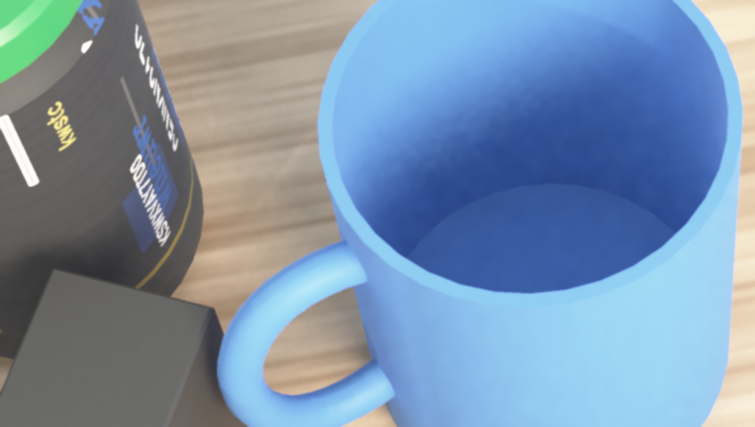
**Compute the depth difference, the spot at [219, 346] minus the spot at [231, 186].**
-3.4 inches

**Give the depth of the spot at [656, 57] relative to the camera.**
20.8 inches

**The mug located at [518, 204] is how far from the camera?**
23.7 inches

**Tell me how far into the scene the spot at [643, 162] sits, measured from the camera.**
22.7 inches

